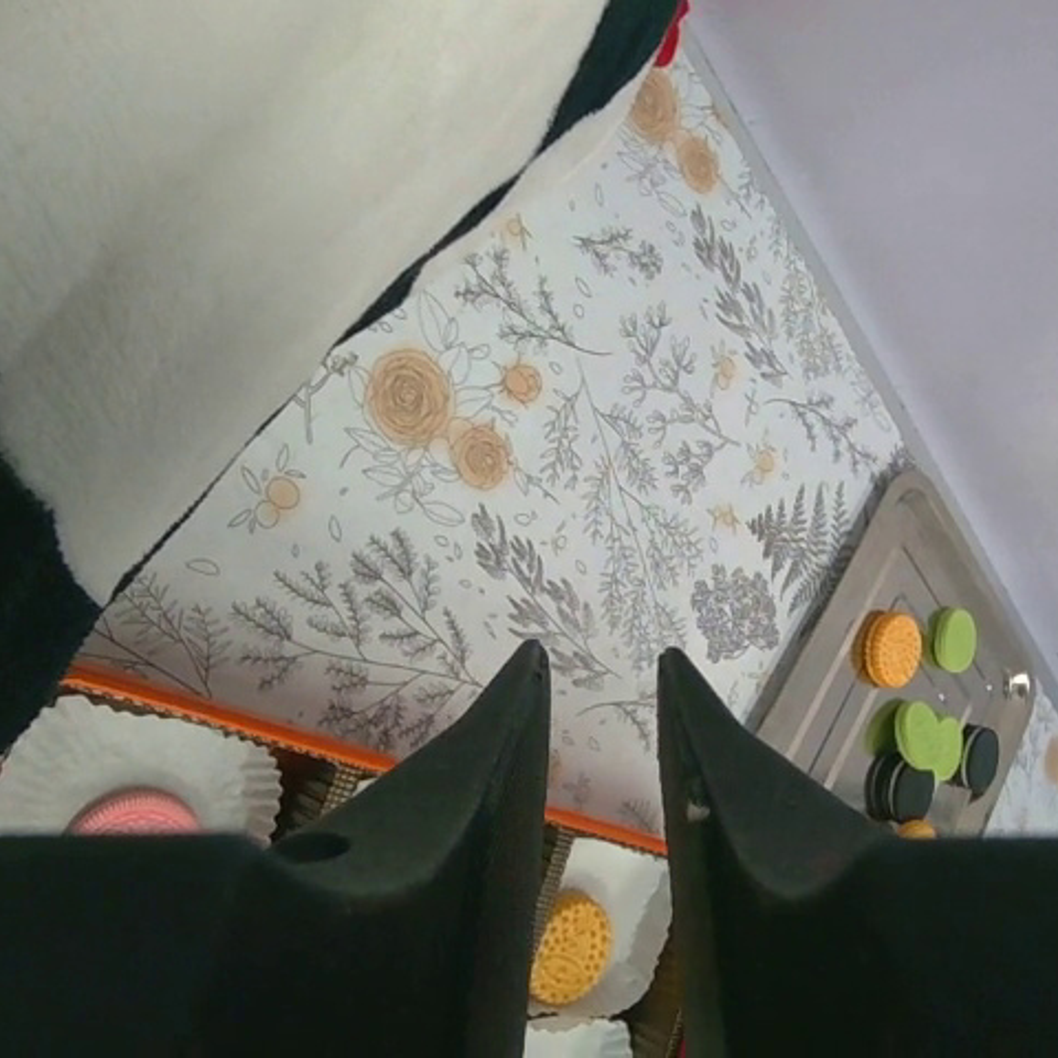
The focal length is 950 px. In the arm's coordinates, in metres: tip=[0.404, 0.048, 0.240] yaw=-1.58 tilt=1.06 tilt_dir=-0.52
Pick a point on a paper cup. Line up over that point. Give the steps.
Paper cup: at (91, 750)
Where the gripper would land: (163, 589)
Offset right in the picture: about -0.024 m
Offset up in the picture: about -0.052 m
Picture right, in the arm's axes = (cos(yaw), sin(yaw)) = (cos(-1.58), sin(-1.58)) = (-0.009, -1.000)
Picture up, in the arm's axes = (-sin(yaw), cos(yaw)) = (1.000, -0.009)
Move = offset right * picture right + offset up * picture up = -0.024 * (-0.009, -1.000) + (-0.052) * (1.000, -0.009) = (-0.052, 0.024) m
Target = tip + move = (0.404, 0.048) + (-0.052, 0.024) = (0.352, 0.072) m
Distance to move = sqrt((-0.052)^2 + 0.024^2) = 0.057 m
Lined up before the move (within 0.02 m)? 0.057 >= 0.02, so no
